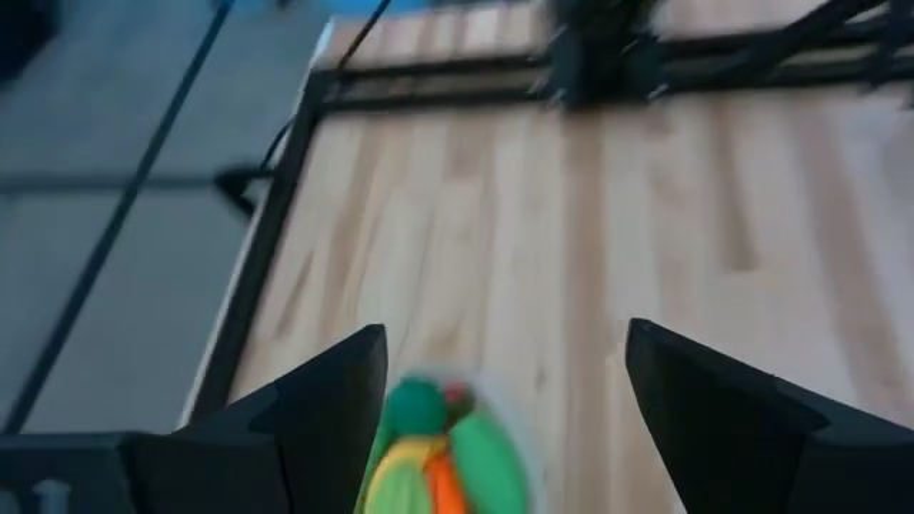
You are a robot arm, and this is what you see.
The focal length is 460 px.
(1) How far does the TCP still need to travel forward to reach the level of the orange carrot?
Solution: 17.3 centimetres
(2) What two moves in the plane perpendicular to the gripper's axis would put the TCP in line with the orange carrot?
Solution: Left by 2.4 centimetres, down by 21.7 centimetres
